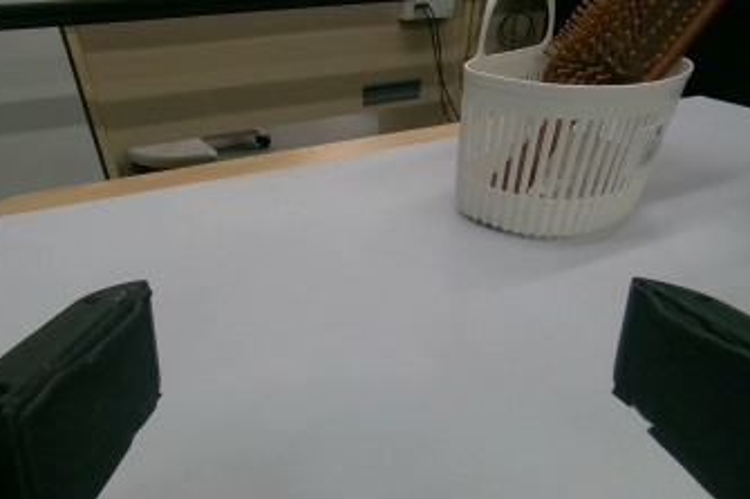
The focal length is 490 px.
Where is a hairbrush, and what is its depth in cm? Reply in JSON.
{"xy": [621, 41], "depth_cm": 32.7}
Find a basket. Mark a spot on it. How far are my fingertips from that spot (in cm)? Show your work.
Where the fingertips would meet: pixel (375, 301), depth ~ 11.4 cm
Basket: pixel (558, 142), depth ~ 28.1 cm
Ahead = object depth - fingertip depth = 28.1 - 11.4 = 16.7 cm
Right of the fingertips ~ 12.1 cm
Down from the fingertips ~ -8.1 cm
Distance = sqrt(ahead**2 + right**2 + down**2) = sqrt(16.7**2 + 12.1**2 + (-8.1)**2) = 22.2 cm
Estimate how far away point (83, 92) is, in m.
1.238
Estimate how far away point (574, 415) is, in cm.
20.5
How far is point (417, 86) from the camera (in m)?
1.605
